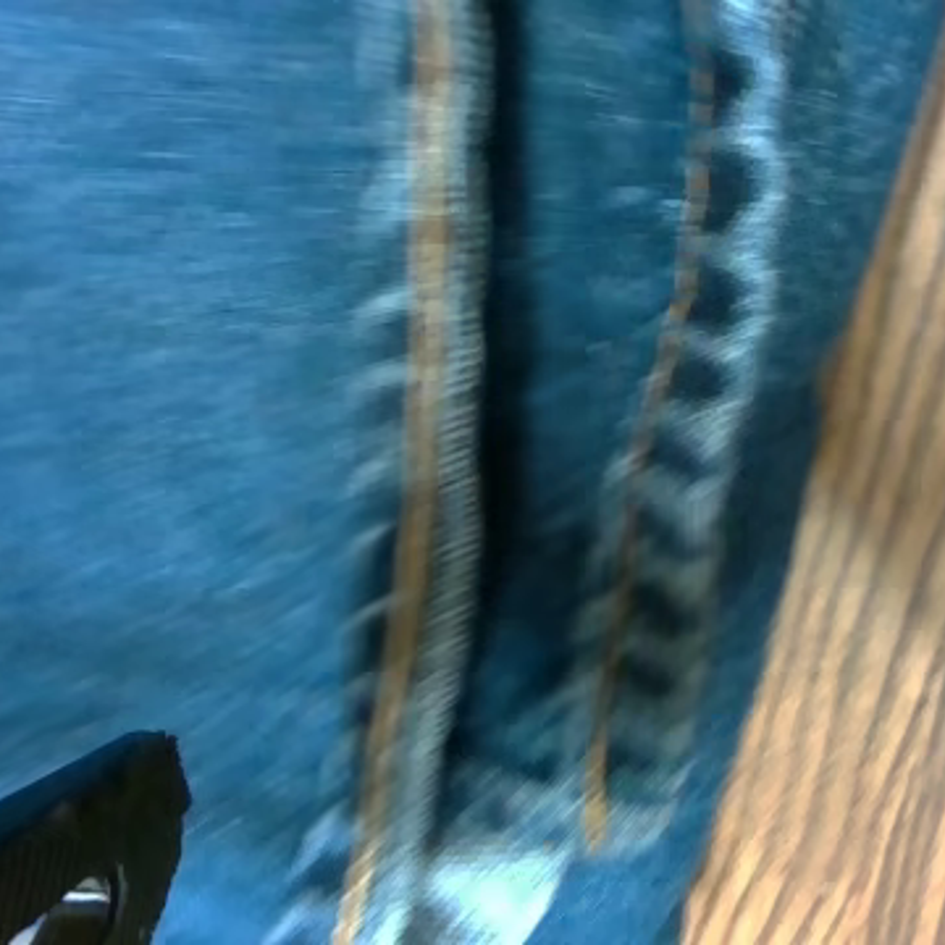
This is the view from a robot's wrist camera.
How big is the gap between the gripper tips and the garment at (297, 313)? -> About 7.3 cm.
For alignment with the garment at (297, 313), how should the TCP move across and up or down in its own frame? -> Left 4.0 cm; up 4.1 cm.
